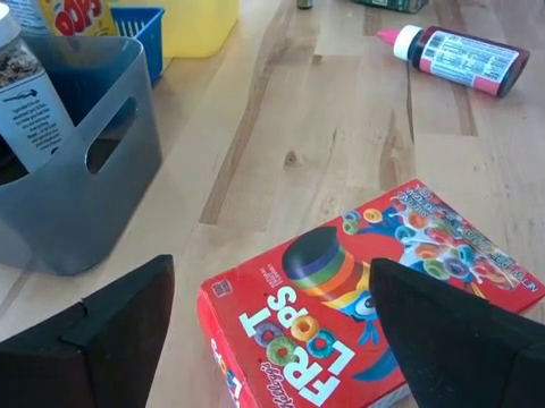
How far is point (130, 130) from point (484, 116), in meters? Just about 0.257 meters.
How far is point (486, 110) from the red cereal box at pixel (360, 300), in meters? Just about 0.223 meters.
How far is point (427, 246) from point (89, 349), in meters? Just about 0.143 meters.
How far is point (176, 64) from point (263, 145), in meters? Just about 0.163 meters.
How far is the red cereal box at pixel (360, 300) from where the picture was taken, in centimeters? Estimated at 14.8 centimeters.
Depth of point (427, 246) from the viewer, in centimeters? That's 16.3 centimeters.
